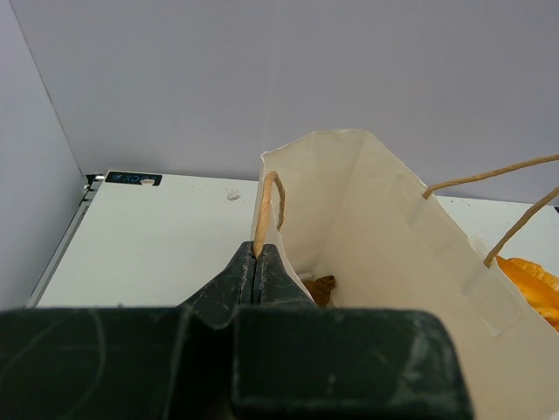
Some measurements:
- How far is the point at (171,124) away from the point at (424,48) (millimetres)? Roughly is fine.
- 452mm
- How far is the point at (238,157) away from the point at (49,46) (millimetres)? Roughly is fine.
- 359mm
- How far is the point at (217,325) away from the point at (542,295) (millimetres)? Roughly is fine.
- 643mm
